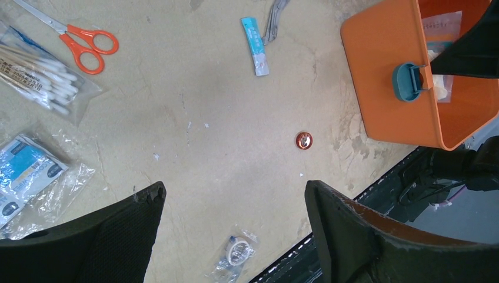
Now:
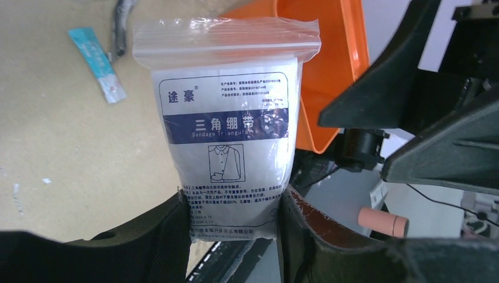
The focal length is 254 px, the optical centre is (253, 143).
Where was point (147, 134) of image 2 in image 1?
[278, 108]
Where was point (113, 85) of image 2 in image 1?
[262, 62]
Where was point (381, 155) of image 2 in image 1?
out of view
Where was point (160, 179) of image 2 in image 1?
[281, 150]
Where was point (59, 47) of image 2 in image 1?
[234, 30]
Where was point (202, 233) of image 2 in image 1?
moved
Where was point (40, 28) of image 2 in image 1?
[226, 15]
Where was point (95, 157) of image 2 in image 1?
[239, 116]
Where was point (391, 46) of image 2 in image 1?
moved
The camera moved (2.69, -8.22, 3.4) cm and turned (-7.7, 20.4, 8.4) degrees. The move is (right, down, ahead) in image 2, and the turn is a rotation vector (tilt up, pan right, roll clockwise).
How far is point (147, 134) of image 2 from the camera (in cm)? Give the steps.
Match in image 1: (278, 108)
Lens distortion: small
Without the rotation = (278, 108) rotated by (7.7, -20.4, -8.4) degrees = (177, 74)
Disparity in y = 74 - 134 = -60 px
Pixels from centre = 74 - 143 = -69 px
Depth = (focal length × move down - pixels from centre × move ahead) / disparity = (254 × (-8.22) - (-69) × 3.4) / (-60) = (-2087.88 - (-234.6)) / (-60) = -1853.28 / (-60) = 30.9 cm
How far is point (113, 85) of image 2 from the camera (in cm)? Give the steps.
Match in image 1: (262, 62)
Lens distortion: small
Without the rotation = (262, 62) rotated by (7.7, -20.4, -8.4) degrees = (150, 22)
Disparity in y = 22 - 85 = -63 px
Pixels from centre = 22 - 143 = -121 px
Depth = (focal length × move down - pixels from centre × move ahead) / disparity = (254 × (-8.22) - (-121) × 3.4) / (-63) = (-2087.88 - (-411.4)) / (-63) = -1676.48 / (-63) = 26.6 cm
